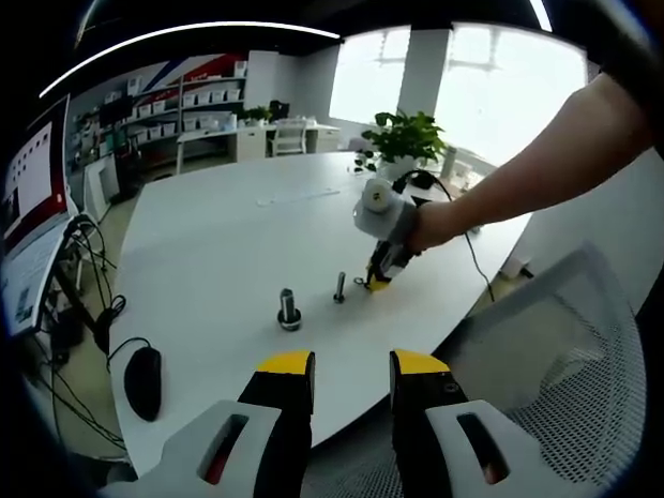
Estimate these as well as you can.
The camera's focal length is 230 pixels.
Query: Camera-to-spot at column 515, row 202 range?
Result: about 20.1 cm
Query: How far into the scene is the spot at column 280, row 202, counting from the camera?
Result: about 70.6 cm
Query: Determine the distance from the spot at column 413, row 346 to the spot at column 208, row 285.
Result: about 37.8 cm
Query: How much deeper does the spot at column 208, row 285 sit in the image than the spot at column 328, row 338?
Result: about 5.6 cm
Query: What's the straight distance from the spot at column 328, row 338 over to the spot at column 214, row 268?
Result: about 27.3 cm
